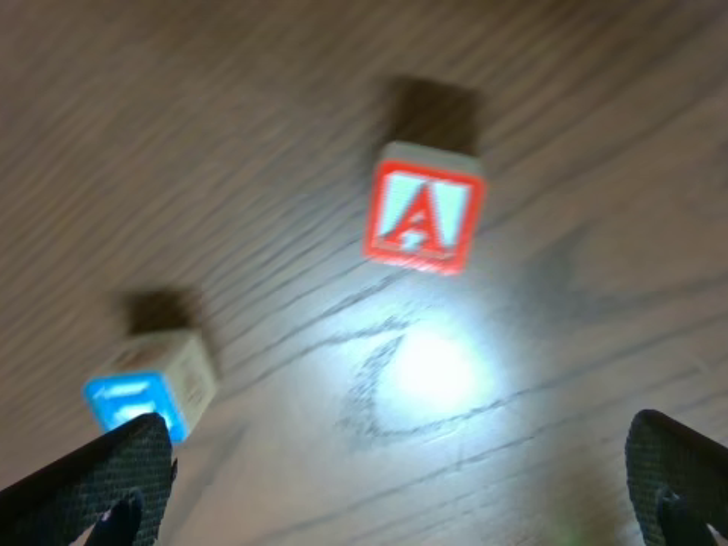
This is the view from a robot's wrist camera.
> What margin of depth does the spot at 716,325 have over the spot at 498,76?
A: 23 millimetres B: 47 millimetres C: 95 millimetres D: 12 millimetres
A
